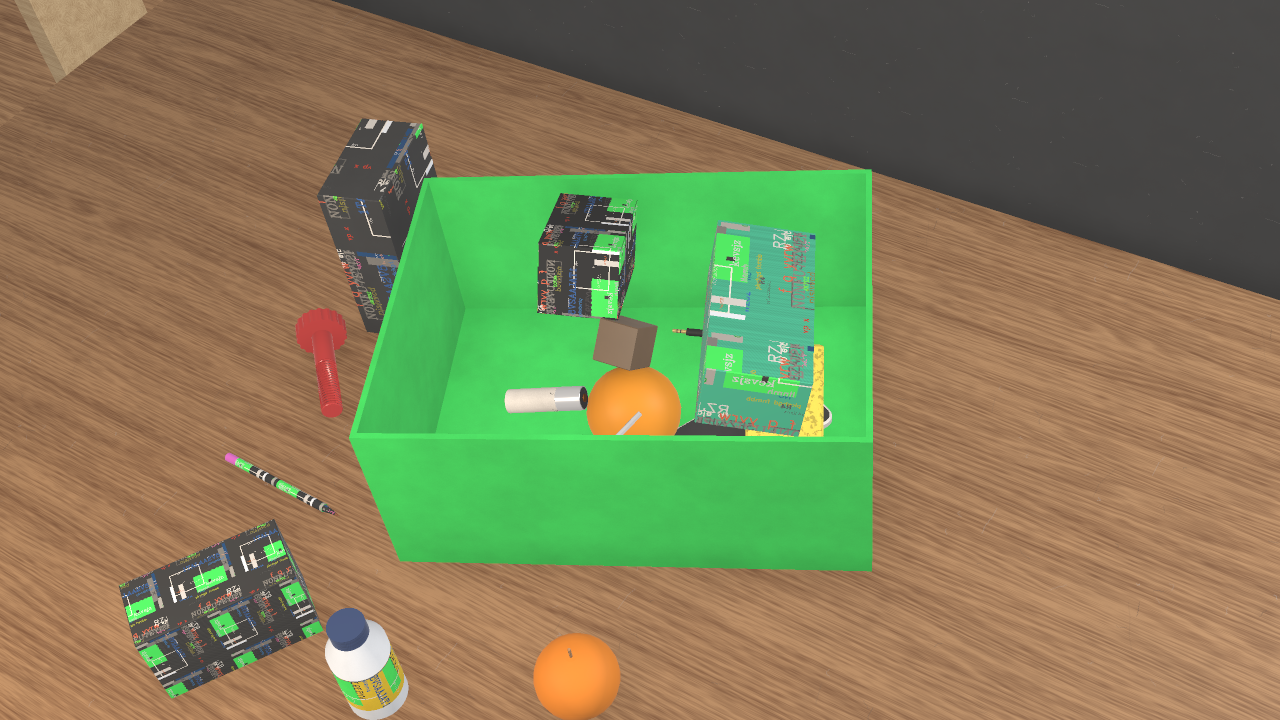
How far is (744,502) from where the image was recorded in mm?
1160

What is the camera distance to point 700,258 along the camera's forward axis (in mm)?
1380

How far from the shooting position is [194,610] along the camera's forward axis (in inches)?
45.79

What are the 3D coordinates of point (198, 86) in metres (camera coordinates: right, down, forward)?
(-0.525, -0.325, 1.766)

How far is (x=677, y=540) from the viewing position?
120.9 cm

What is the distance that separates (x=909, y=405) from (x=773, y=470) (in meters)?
0.246

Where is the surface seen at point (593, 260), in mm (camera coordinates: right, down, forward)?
(-39, -83, 1235)

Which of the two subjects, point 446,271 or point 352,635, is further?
point 446,271

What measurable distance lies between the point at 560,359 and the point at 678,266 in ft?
0.466

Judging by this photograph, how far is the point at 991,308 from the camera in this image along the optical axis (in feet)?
4.561

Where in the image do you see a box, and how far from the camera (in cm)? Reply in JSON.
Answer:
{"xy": [219, 609], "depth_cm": 116.2}

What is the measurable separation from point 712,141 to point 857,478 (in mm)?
578

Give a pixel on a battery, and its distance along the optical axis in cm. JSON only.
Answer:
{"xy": [546, 399], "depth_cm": 127.6}

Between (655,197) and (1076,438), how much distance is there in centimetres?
42.3

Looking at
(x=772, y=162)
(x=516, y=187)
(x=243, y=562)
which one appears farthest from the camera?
(x=772, y=162)

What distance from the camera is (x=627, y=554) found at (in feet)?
4.040

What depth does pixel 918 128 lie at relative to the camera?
1.462 metres

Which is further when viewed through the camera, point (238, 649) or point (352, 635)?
point (238, 649)

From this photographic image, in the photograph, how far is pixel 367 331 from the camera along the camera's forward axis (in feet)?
4.792
